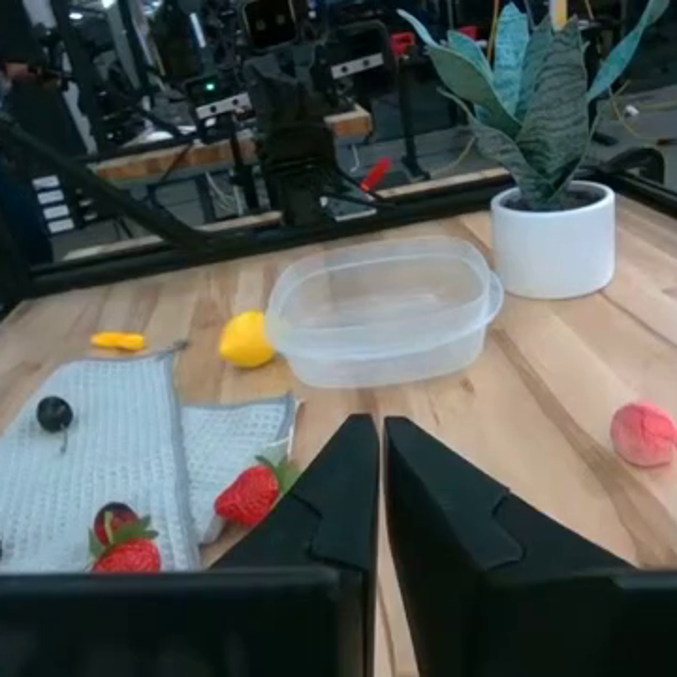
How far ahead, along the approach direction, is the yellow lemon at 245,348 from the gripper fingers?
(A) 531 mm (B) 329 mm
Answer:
B
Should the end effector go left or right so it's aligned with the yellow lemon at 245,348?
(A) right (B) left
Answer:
B
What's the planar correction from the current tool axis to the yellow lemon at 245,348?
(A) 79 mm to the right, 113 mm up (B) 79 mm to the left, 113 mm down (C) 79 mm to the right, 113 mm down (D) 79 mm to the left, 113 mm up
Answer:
B
